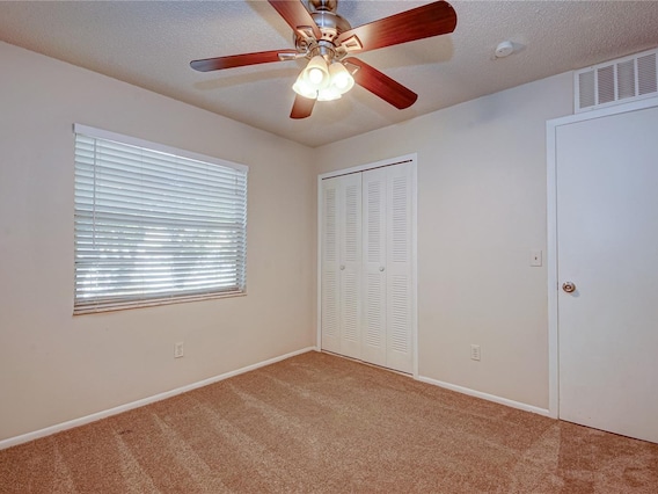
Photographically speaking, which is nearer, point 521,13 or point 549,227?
point 521,13

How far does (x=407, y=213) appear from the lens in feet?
10.4

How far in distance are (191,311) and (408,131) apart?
258cm

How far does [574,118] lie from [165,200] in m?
3.12

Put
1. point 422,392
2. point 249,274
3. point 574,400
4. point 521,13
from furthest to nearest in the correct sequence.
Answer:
1. point 249,274
2. point 422,392
3. point 574,400
4. point 521,13

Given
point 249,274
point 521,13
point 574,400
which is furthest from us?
point 249,274

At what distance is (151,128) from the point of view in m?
2.66

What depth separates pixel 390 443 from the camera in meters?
2.06

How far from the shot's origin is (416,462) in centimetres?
188

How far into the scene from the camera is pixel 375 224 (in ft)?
11.3

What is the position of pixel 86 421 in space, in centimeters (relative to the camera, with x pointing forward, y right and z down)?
(229, -167, 120)

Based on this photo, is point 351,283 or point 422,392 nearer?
point 422,392

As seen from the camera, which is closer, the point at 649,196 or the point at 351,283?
the point at 649,196

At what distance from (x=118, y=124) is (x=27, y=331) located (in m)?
1.53

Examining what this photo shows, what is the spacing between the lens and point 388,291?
3.32 metres

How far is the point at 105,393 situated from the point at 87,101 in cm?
208

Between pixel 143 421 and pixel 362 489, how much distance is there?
160 centimetres

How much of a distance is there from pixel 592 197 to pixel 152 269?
327 centimetres

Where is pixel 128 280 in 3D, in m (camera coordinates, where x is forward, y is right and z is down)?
(2.54, -1.53, 0.25)

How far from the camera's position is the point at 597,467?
1812 millimetres

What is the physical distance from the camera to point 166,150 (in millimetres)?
2726

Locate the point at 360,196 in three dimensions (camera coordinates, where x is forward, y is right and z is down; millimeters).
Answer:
(3562, 342, -542)

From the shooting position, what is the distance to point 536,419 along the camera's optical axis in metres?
2.32
